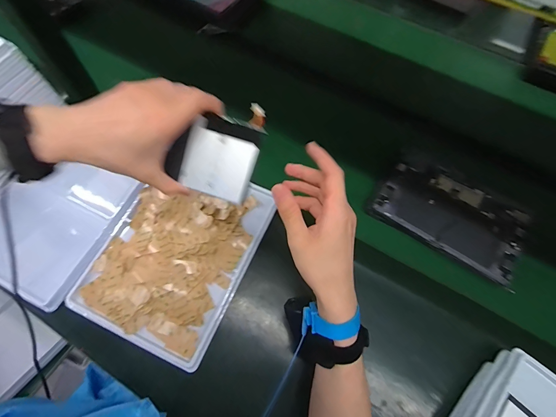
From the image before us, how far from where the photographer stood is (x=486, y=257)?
52.8cm

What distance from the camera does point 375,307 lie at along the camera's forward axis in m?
0.503

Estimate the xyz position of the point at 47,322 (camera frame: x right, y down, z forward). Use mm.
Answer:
(-367, 181, 478)

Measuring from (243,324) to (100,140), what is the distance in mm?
357

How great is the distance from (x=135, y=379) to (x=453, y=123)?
2.667 ft

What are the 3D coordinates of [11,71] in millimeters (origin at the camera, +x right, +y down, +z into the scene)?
(-461, -236, 519)

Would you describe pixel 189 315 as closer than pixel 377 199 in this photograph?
Yes

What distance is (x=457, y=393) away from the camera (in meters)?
0.462

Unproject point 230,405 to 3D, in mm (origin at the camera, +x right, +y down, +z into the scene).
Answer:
(-71, 295, 450)

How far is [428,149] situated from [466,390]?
17.60 inches

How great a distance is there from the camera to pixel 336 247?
29.3cm

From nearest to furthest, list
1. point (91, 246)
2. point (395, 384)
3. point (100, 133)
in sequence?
point (100, 133), point (395, 384), point (91, 246)

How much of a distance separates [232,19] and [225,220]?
54.3cm

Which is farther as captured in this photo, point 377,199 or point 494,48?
point 494,48

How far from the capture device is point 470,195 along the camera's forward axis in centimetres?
57.5

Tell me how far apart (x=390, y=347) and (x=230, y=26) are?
0.784 meters

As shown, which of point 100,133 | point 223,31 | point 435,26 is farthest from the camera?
point 435,26

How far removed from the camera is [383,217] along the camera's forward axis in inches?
21.79

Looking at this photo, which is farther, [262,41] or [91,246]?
[262,41]

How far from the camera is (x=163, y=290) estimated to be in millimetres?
498

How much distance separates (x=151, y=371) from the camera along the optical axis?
48.6 cm

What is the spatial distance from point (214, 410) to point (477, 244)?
20.45 inches

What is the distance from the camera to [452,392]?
47.0 centimetres
